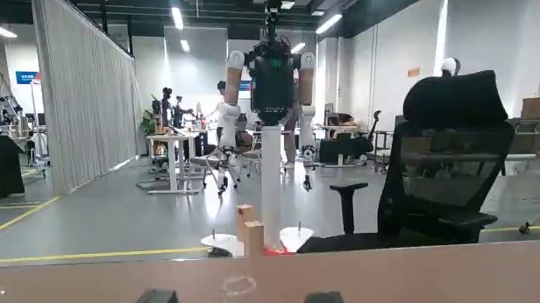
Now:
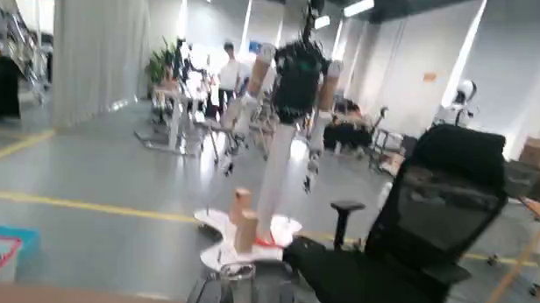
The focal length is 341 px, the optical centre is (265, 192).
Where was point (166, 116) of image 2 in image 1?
[165, 164]
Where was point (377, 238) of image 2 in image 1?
[388, 214]
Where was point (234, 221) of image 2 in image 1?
[241, 238]
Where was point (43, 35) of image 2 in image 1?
[39, 115]
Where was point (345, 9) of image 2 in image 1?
[317, 30]
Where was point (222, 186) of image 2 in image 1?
[228, 214]
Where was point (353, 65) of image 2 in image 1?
[338, 80]
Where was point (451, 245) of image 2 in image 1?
[469, 199]
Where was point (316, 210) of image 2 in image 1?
[328, 219]
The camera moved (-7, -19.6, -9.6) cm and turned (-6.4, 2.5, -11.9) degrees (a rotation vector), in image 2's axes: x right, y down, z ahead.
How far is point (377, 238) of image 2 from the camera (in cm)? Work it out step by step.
In image 1: (388, 214)
Lens distortion: small
Without the rotation = (388, 214) rotated by (6.4, -2.5, 11.9) degrees = (368, 199)
Parallax in y = 199 - 238 = -39 px
Pixels from centre = 199 - 192 = 7 px
Depth = (focal length × move down - pixels from centre × move ahead) / parallax = (341 × (-19.6) - 7 × (-9.6)) / (-39) = (-6683.6 - (-67.2)) / (-39) = -6616.4 / (-39) = 169.7 cm
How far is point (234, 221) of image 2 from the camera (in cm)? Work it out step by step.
In image 1: (241, 238)
Lens distortion: small
Without the rotation = (241, 238) rotated by (6.4, -2.5, 11.9) degrees = (221, 193)
Parallax in y = 193 - 221 = -28 px
Pixels from centre = 193 - 192 = 1 px
Depth = (focal length × move down - pixels from centre × move ahead) / parallax = (341 × (-19.6) - 1 × (-9.6)) / (-28) = (-6683.6 - (-9.6)) / (-28) = -6674 / (-28) = 238.4 cm
